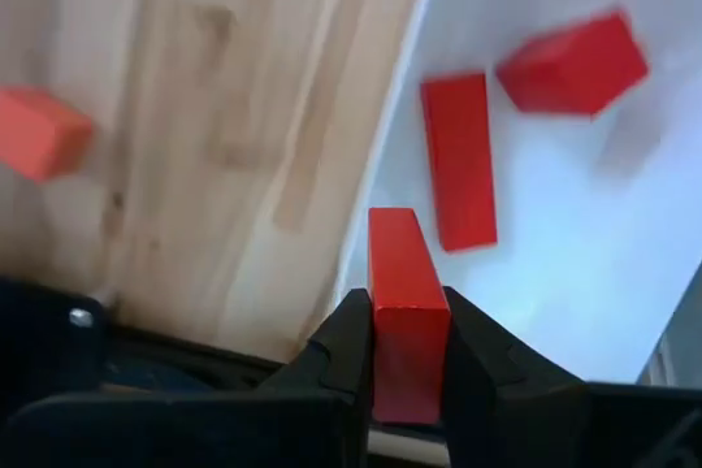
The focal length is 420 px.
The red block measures 1.5 centimeters across.
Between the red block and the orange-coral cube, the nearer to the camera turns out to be the red block.
